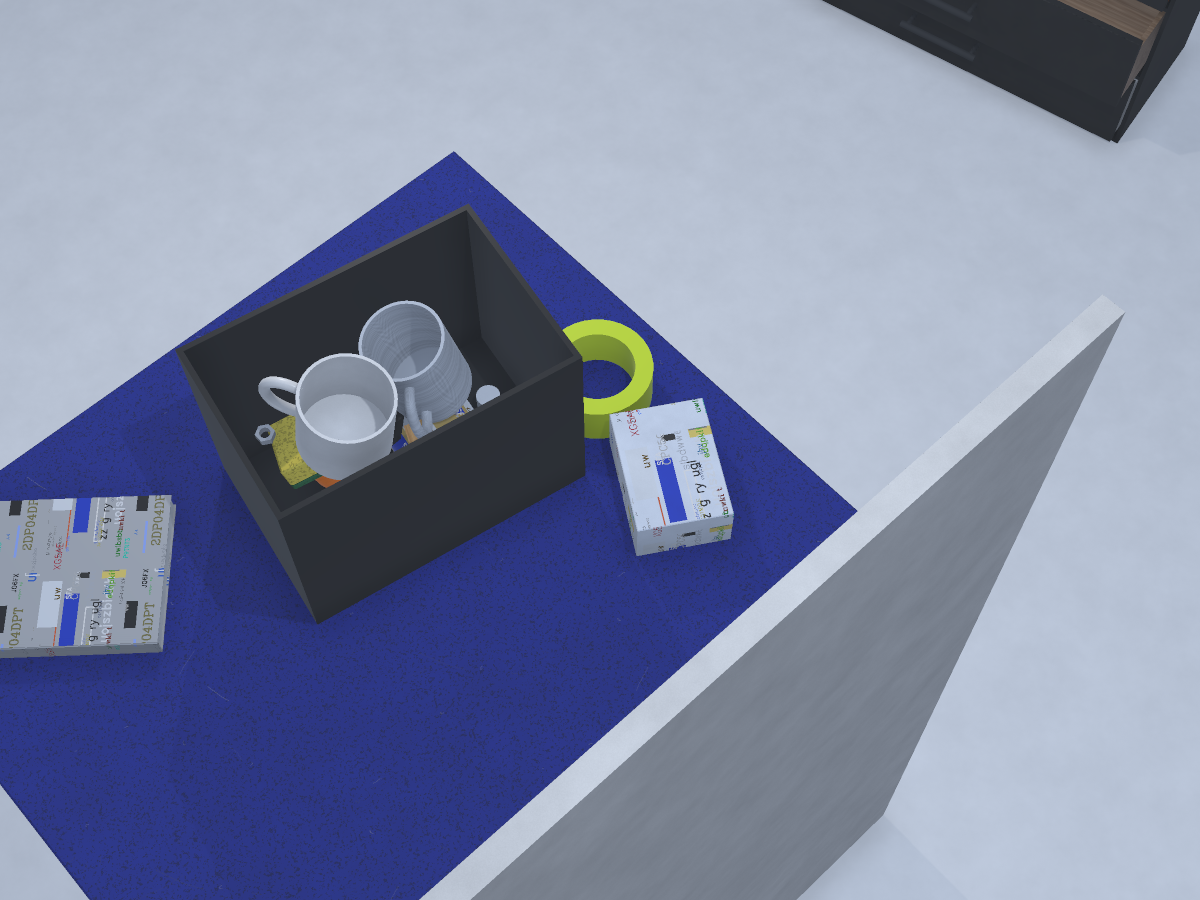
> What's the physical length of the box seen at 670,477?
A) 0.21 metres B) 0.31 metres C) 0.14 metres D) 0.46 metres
C
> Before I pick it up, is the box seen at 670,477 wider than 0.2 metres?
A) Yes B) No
B
